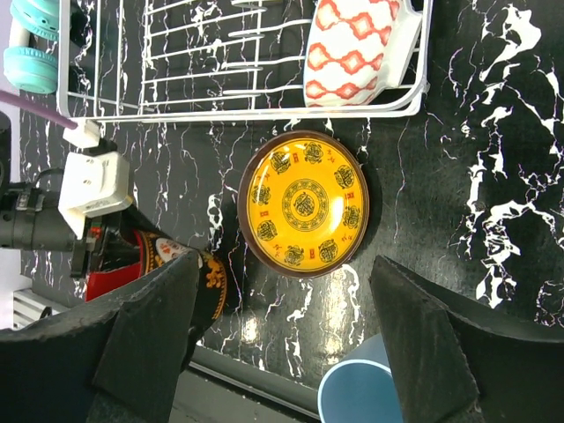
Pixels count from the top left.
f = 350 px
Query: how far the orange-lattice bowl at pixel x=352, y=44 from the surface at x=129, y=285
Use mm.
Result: Roughly 186 millimetres
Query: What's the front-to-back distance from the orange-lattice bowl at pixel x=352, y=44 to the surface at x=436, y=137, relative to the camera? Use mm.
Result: Roughly 90 millimetres
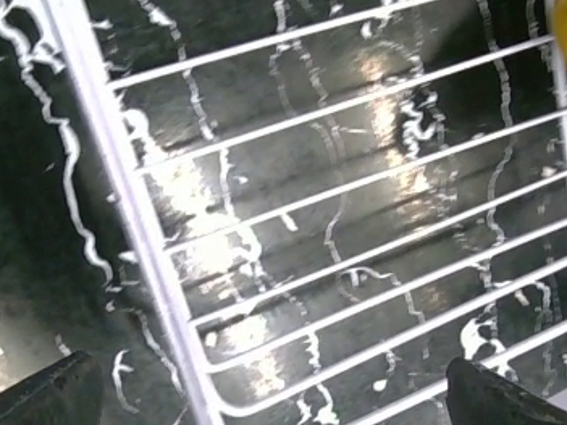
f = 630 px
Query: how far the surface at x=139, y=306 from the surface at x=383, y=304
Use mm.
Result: Roughly 114 millimetres
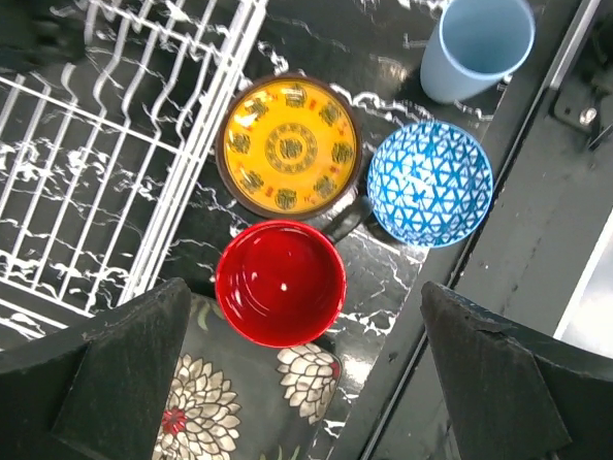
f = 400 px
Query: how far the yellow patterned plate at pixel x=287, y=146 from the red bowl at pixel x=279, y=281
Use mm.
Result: Roughly 141 millimetres
